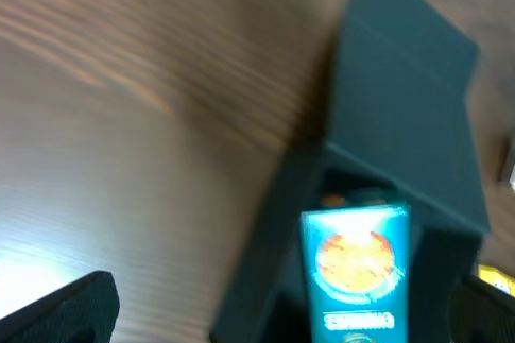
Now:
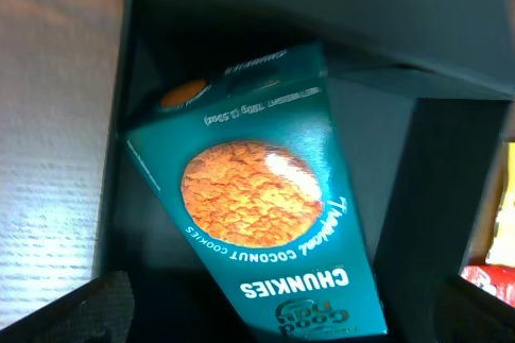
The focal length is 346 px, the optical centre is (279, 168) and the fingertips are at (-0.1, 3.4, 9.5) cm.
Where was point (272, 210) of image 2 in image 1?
[365, 269]
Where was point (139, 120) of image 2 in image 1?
[314, 208]
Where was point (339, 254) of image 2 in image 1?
[393, 305]
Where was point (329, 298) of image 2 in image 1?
[378, 337]
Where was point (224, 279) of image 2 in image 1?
[315, 314]
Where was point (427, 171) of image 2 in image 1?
[430, 273]
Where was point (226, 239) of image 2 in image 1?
[333, 284]
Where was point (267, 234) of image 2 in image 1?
[357, 284]
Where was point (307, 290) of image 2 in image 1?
[367, 328]
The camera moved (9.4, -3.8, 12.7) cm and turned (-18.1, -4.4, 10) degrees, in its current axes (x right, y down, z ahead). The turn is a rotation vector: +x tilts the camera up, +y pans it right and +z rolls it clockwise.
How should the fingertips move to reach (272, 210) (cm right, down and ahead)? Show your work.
Same point in image 1: (365, 269)
Lens distortion: small
Without the rotation = (365, 269) rotated by (18.1, 4.4, -10) degrees = (397, 140)
Shift in x = 397 − 272 = 125 px
Pixels from centre = 397 − 279 = 118 px
Depth = (focal length × move right − pixels from centre × move ahead) ÷ shift = (346 × 9.4 − 118 × 12.7) ÷ 125 = (3252.4 − 1498.6) ÷ 125 = 1753.8 ÷ 125 = 14.0 cm
Right of the camera = (x − centre x) × depth ÷ focal length = (272 − 279) × 14.0 ÷ 346 = -0.3 cm
Down from the camera = (y − centre y) × depth ÷ focal length = (210 − 168) × 14.0 ÷ 346 = 1.7 cm
Offset = (right, down, depth) − fingertips = (-0.3, 1.7, 14.0) − (-0.1, 3.4, 9.5) = (-0.2, -1.7, 4.5) cm
Would the fingertips close on that exact spot? no
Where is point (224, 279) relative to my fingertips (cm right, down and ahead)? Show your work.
Same point in image 1: (315, 314)
Lens distortion: small
Without the rotation = (315, 314) rotated by (18.1, 4.4, -10) degrees = (353, 188)
Shift in x = 353 − 224 = 129 px
Pixels from centre = 353 − 279 = 74 px
Depth = (focal length × move right − pixels from centre × move ahead) ÷ shift = (346 × 9.4 − 74 × 12.7) ÷ 129 = (3252.4 − 939.8) ÷ 129 = 2312.6 ÷ 129 = 17.9 cm
Right of the camera = (x − centre x) × depth ÷ focal length = (224 − 279) × 17.9 ÷ 346 = -2.8 cm
Down from the camera = (y − centre y) × depth ÷ focal length = (279 − 168) × 17.9 ÷ 346 = 5.7 cm
Offset = (right, down, depth) − fingertips = (-2.8, 5.7, 17.9) − (-0.1, 3.4, 9.5) = (-2.7, 2.3, 8.4) cm
Would the fingertips close on that exact spot? no
